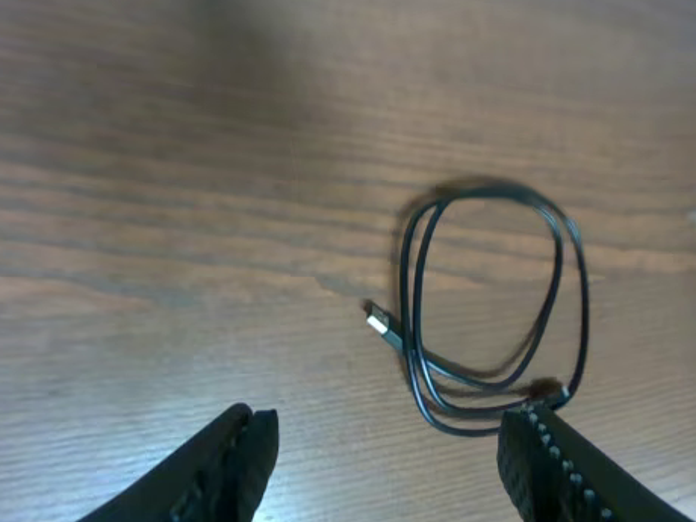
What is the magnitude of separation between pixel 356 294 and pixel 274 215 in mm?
60

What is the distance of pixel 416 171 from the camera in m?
0.29

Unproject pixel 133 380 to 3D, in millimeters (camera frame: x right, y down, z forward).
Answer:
(-95, 54, 228)

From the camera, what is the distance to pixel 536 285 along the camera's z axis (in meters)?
0.31

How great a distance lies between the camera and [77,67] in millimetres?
231

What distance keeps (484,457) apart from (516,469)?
0.21 metres

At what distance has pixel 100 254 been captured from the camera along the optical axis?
0.23 metres

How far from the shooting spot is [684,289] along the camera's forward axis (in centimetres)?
36.0

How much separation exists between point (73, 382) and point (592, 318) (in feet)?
1.00

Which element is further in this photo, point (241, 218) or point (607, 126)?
point (607, 126)

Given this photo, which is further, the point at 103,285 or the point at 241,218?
the point at 241,218

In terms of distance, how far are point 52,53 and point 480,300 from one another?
0.820 feet

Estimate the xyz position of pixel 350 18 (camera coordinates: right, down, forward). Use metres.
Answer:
(0.002, -0.138, 0.279)

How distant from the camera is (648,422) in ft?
1.10

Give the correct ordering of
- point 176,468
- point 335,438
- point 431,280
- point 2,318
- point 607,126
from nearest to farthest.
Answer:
1. point 176,468
2. point 2,318
3. point 335,438
4. point 431,280
5. point 607,126

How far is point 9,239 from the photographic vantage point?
0.712ft

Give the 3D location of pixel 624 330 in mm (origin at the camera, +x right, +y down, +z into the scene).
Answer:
(197, 50, 334)

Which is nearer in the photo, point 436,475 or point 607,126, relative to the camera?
point 436,475

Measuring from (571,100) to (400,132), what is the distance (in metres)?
0.14

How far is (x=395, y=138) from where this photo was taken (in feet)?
0.93

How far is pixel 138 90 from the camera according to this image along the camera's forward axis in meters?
0.24

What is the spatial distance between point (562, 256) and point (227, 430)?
28.5cm

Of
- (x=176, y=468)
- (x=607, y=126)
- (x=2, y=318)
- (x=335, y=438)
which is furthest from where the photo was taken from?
(x=607, y=126)
